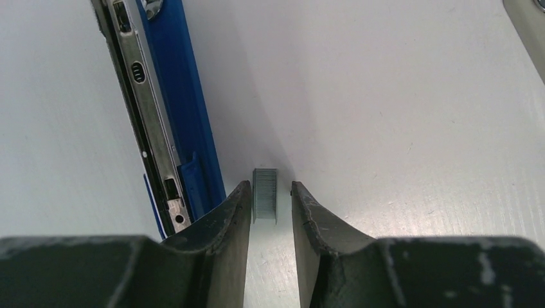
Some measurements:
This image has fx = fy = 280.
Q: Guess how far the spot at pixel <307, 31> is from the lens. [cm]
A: That's 13.9 centimeters.
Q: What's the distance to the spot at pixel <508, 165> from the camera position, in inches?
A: The camera is 5.6 inches from the spot at pixel <508, 165>.
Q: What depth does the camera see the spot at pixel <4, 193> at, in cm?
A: About 16.7 centimeters.
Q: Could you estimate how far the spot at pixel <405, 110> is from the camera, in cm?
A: That's 14.1 centimeters.
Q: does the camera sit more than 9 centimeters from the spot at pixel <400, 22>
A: yep
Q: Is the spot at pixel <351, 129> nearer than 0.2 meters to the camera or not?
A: yep
